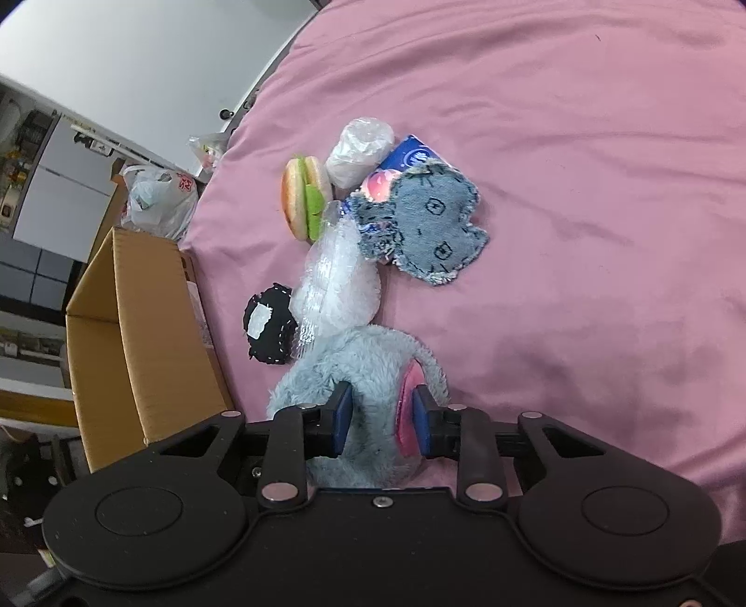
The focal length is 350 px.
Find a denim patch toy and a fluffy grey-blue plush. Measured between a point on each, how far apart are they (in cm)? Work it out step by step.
Denim patch toy: at (429, 228), depth ~ 17.1 cm
Fluffy grey-blue plush: at (368, 363), depth ~ 13.5 cm
Offset in the image plane ~ 6.8 cm
Depth offset = 17.1 - 13.5 = 3.6 cm
Straight-line distance = sqrt(offset in the image plane**2 + depth offset**2) = sqrt(6.8**2 + 3.6**2) = 7.7 cm
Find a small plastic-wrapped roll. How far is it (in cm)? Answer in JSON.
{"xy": [358, 150], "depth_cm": 19.3}
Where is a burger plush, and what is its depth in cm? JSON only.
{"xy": [304, 199], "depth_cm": 20.0}
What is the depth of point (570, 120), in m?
0.164
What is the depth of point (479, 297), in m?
0.177
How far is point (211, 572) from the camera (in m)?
0.034
